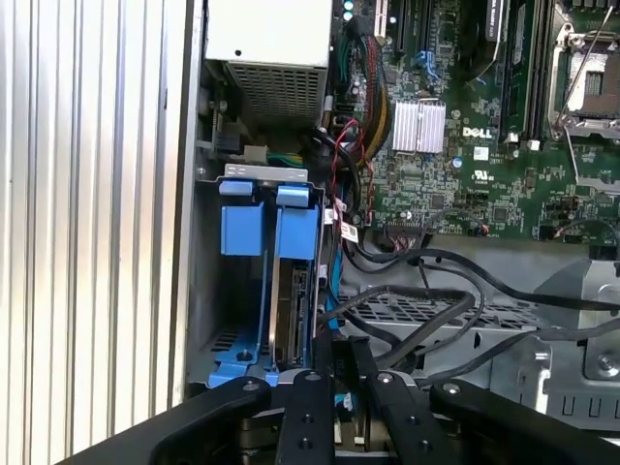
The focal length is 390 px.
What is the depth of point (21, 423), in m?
0.35
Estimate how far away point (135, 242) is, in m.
0.35
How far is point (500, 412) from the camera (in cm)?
8.6
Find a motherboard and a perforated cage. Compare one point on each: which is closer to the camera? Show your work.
Motherboard: at (526, 155), depth ≈ 34.2 cm
Perforated cage: at (285, 94), depth ≈ 23.7 cm
Depths: 23.7 < 34.2
Closer to the camera: perforated cage
